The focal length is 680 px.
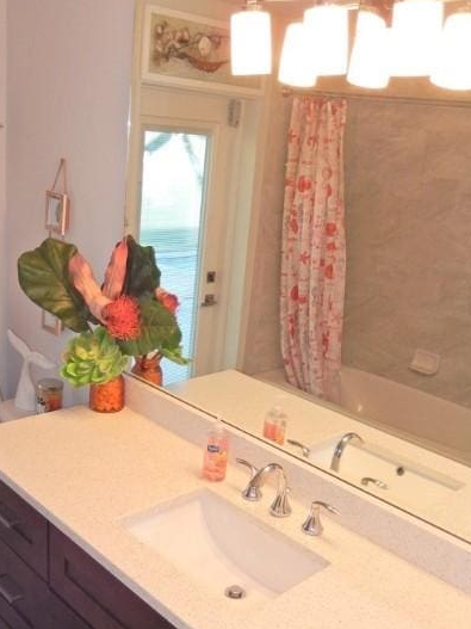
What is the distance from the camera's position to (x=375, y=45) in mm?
1438

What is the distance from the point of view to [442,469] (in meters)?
1.45

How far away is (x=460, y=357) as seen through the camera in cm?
140

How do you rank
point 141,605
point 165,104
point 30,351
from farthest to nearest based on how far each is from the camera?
point 30,351 > point 165,104 > point 141,605

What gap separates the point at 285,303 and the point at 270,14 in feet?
2.23

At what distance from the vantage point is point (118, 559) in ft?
4.46

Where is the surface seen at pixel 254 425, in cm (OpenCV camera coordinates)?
(5, 29, 178)

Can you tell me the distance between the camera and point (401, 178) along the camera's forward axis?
57.3 inches

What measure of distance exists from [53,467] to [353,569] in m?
0.79

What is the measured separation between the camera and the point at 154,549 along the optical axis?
1481mm

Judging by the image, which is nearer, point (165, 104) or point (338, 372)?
point (338, 372)

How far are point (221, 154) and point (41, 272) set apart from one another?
0.62 meters

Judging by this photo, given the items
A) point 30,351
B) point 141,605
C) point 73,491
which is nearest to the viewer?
point 141,605

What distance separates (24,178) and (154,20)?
0.81 m

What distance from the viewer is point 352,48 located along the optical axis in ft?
4.96

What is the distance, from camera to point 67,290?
2007mm

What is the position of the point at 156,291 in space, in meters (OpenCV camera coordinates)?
(-0.23, -0.06, 1.97)

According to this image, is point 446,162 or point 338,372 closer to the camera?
point 446,162

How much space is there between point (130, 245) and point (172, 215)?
15cm

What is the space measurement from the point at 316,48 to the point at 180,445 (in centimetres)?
106

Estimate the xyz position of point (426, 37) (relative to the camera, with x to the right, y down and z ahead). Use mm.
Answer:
(368, -532, 1360)

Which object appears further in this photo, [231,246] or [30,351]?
[30,351]

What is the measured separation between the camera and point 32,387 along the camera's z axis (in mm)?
2406
